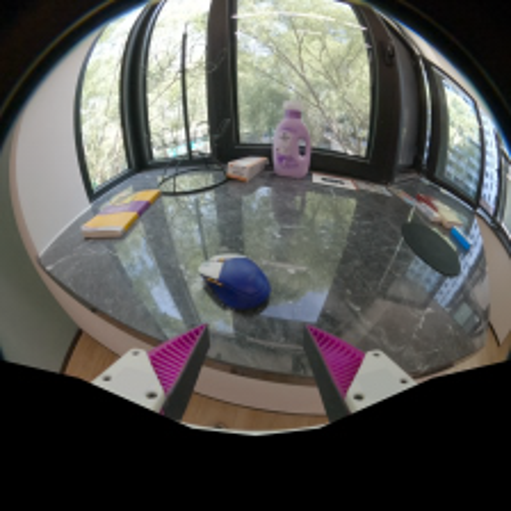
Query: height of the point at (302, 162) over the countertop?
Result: 5.9 centimeters
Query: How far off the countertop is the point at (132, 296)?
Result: 0.0 centimeters
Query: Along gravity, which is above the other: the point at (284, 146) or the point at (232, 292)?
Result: The point at (284, 146)
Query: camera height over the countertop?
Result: 21.3 centimeters
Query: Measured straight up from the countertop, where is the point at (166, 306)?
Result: 0.0 centimeters
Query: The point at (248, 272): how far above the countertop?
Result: 3.7 centimeters
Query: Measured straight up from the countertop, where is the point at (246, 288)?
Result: 2.8 centimeters
